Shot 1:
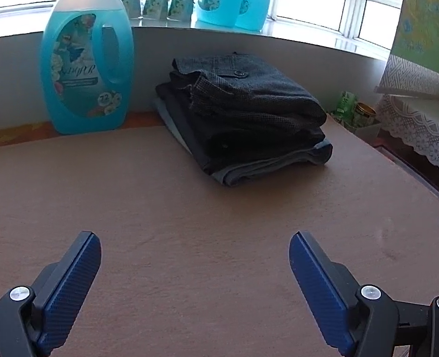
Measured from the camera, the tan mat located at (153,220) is 32.4 cm away.
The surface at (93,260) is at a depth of 10.1 cm.
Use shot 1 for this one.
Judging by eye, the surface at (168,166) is 41.7 cm from the camera.
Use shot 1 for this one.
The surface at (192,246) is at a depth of 30.4 cm.
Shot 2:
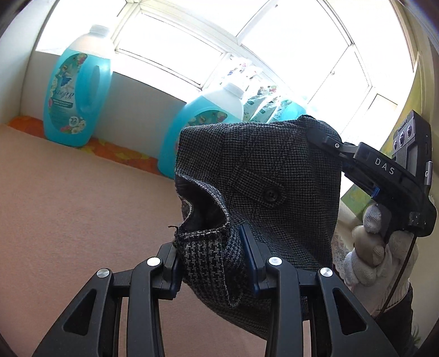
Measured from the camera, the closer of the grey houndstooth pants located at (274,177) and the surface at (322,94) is the grey houndstooth pants located at (274,177).
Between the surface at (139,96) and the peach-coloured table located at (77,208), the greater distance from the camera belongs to the surface at (139,96).
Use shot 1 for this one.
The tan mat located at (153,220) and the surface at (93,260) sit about 22.5 cm from each other.
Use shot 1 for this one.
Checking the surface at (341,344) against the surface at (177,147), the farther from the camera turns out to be the surface at (177,147).
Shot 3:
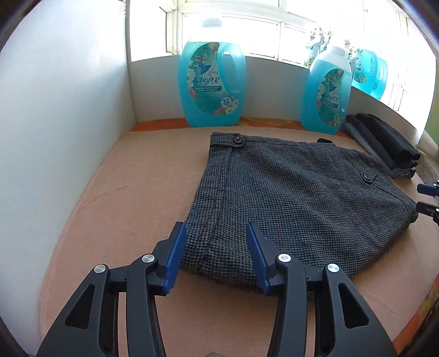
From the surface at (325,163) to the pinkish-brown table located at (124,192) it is 34.1 cm.
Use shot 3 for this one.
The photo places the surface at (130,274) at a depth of 6.1 cm.
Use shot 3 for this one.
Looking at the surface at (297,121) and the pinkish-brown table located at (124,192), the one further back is the surface at (297,121).
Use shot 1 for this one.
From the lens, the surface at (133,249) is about 28.5 cm away.
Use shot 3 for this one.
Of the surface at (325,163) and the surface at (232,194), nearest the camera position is the surface at (232,194).
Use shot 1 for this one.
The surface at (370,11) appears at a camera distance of 155.2 cm.
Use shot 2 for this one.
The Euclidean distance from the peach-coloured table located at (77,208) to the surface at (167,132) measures 28.6 cm.
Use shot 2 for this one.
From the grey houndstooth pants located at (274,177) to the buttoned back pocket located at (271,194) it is 1.4 cm.
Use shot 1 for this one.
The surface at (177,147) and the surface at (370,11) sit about 192.0 cm from each other.
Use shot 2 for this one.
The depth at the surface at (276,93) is 58.2 cm.
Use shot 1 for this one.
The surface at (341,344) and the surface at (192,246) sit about 24.6 cm from each other.
